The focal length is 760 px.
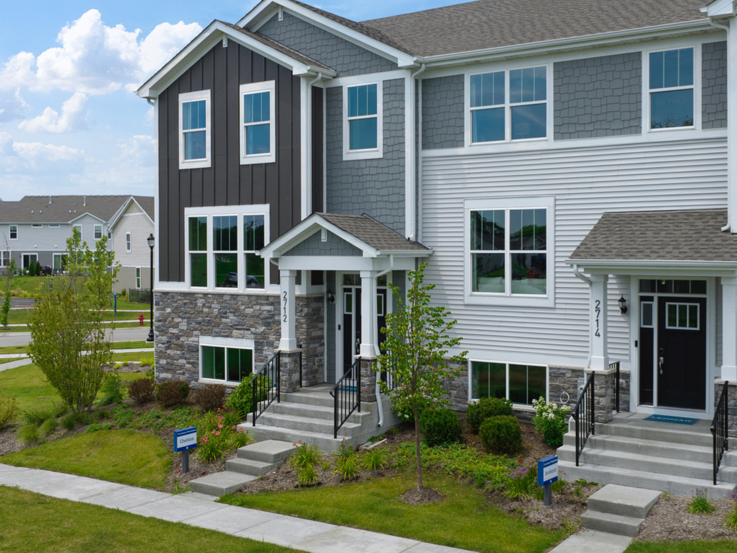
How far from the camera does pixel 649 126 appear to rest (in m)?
13.0

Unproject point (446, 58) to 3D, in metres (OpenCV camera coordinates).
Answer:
(1.54, -4.29, 14.72)

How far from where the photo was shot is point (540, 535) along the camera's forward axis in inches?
382

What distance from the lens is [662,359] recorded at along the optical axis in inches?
503

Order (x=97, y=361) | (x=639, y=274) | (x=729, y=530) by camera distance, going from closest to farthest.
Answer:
(x=729, y=530)
(x=639, y=274)
(x=97, y=361)

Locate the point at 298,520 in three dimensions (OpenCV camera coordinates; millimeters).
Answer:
(-976, 3437, 10872)

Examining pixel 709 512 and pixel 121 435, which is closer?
pixel 709 512

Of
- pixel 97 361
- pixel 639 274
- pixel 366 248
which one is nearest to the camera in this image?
pixel 639 274

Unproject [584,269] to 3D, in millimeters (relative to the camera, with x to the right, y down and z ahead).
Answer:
(3501, -121, 12083)

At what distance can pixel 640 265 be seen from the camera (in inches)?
454

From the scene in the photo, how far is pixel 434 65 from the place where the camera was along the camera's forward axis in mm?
15126

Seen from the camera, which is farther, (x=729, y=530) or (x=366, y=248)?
(x=366, y=248)

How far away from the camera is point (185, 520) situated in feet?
36.4

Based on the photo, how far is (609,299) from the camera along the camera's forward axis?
43.7 feet

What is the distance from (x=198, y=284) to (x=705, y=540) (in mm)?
12687

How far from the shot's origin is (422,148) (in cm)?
1548

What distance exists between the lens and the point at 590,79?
44.6ft

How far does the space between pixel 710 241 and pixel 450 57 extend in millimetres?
6173

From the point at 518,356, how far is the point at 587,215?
2991 mm

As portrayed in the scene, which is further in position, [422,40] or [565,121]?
[422,40]

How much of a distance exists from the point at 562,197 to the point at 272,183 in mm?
6453

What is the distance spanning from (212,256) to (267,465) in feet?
21.0

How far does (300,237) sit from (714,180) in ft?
25.6
